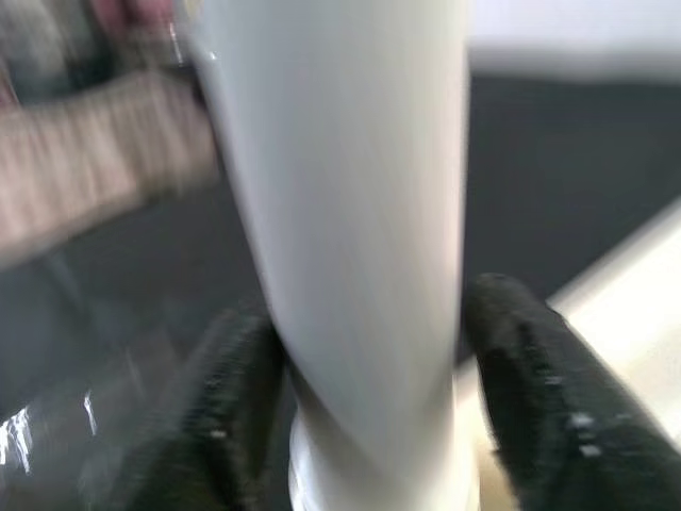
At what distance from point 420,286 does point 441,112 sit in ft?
0.090

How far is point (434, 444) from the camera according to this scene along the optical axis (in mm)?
88

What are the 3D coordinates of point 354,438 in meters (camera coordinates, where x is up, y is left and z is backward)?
(-0.037, -0.003, -0.083)

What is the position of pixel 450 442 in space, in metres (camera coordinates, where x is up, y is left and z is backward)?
(-0.042, -0.024, -0.092)

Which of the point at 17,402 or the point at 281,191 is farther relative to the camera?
the point at 17,402

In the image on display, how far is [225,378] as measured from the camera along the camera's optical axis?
67 mm

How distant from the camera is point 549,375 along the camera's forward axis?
0.062 metres

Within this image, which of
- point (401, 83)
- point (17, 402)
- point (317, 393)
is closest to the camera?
point (401, 83)

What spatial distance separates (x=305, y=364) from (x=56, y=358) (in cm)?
26.1

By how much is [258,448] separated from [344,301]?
0.028 meters

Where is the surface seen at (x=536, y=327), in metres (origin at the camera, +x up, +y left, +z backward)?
(-0.013, -0.032, -0.070)

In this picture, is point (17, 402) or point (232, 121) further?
point (17, 402)

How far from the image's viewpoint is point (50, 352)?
0.273 m

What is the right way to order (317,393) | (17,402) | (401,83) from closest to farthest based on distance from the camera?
1. (401,83)
2. (317,393)
3. (17,402)

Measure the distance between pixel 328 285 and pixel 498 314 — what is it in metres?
0.032

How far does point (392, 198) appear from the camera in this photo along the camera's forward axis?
6.2cm

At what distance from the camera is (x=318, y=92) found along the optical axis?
0.055 metres

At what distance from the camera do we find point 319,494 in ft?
0.312

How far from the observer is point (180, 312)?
296 mm

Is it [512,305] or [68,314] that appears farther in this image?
[68,314]

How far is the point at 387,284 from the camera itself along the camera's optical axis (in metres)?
0.068

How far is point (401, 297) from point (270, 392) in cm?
2.9
